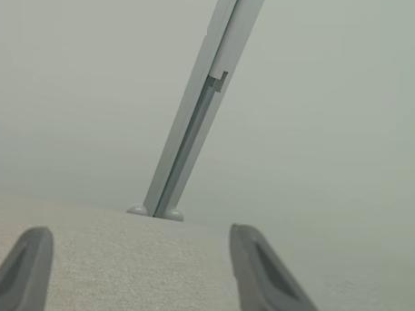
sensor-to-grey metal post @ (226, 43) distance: 719 mm
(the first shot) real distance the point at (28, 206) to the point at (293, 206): 611 mm
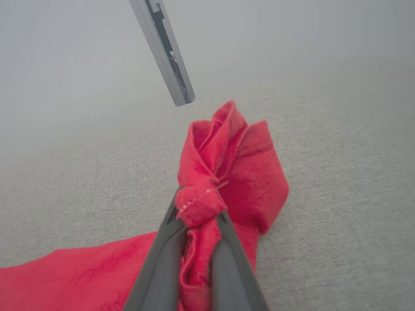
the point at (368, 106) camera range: 243 mm
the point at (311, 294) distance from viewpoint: 126 mm
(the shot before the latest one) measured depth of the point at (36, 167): 654 mm
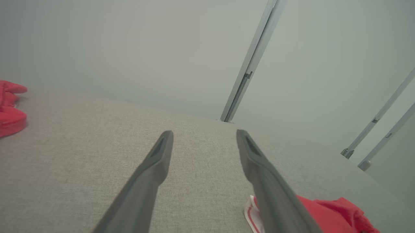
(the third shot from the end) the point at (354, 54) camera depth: 811 mm
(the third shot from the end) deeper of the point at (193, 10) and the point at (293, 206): the point at (293, 206)
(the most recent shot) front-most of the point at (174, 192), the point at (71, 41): the point at (174, 192)
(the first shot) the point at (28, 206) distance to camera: 380 mm
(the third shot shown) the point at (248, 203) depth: 227 mm
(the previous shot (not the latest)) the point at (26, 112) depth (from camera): 644 mm
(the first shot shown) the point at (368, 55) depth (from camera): 820 mm
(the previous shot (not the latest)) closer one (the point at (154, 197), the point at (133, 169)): the point at (154, 197)
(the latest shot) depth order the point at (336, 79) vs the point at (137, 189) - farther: the point at (336, 79)
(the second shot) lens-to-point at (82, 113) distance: 664 mm
